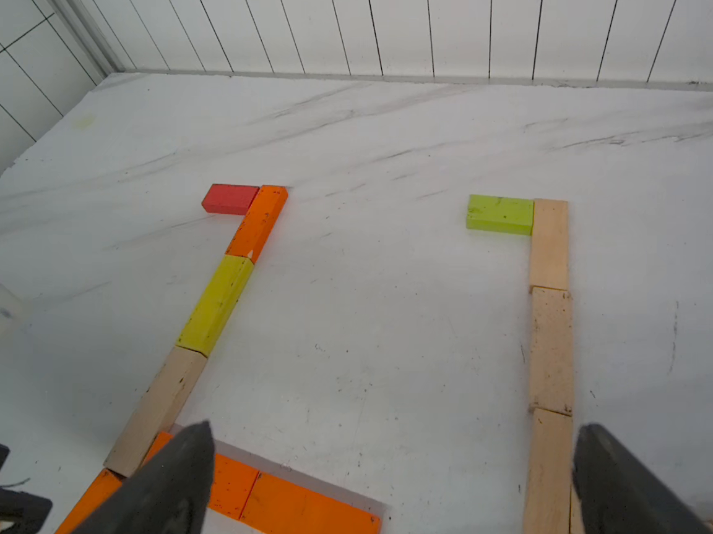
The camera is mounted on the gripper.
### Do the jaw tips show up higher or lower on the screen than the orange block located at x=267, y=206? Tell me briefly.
The jaw tips are lower in the image.

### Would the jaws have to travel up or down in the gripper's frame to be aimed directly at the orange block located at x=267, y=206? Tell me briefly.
Shift down.

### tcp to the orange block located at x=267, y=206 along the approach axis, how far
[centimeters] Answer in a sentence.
Along where the gripper points, the separation between its tips and the orange block located at x=267, y=206 is 33.1 centimeters.

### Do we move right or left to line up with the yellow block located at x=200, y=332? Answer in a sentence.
In this image, the yellow block located at x=200, y=332 sits on the gripper's left.

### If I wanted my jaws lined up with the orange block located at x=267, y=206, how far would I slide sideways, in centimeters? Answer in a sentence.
To be in line with the orange block located at x=267, y=206, the fingertips should slide 13.5 centimeters left.

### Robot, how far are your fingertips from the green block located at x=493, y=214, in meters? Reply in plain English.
Straight-line range from the fingertips to the green block located at x=493, y=214: 0.314 meters.

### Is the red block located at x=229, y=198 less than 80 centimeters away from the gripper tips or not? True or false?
True

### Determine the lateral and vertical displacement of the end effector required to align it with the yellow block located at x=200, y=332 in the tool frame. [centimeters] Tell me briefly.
Move 16.7 centimeters left and 16.1 centimeters down.

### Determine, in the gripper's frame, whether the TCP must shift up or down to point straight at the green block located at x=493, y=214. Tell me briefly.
It's down.

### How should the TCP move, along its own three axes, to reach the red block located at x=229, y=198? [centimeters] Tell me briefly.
You'd move 18.1 centimeters left, 10.7 centimeters down and 34.9 centimeters forward.

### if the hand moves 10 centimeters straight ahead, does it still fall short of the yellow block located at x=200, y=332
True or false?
True

